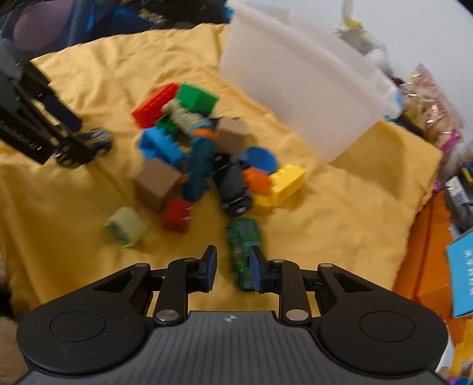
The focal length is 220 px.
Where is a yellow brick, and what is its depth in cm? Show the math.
Location: (288, 179)
Edges: (276, 172), (293, 192)
Apparent size = sqrt((293 - 276)**2 + (192 - 172)**2) = 26 px
Actual size ~ 2.7 cm
Depth = focal length * actual size / apparent size = 220 * 2.7 / 26 = 22.8 cm
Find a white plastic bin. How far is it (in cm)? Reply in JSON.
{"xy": [317, 84], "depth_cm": 22.3}
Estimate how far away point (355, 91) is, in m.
0.196
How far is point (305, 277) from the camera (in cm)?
8.5
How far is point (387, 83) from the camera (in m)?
0.259
